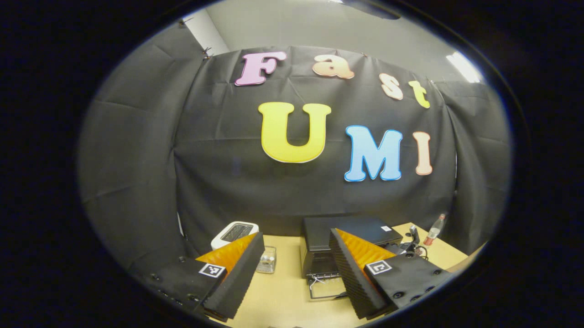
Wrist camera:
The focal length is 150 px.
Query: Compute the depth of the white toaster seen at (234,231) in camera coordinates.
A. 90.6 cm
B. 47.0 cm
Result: B
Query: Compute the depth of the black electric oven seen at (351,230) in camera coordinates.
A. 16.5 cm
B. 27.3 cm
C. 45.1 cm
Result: C
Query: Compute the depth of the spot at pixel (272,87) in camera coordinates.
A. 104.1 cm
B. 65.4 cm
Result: B
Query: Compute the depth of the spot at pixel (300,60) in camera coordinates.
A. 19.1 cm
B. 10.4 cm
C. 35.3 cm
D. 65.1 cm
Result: D
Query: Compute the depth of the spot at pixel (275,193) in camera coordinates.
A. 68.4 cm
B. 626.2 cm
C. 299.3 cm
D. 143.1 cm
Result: A
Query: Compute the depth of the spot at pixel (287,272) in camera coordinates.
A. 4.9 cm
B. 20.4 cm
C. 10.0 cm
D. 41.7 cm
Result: D
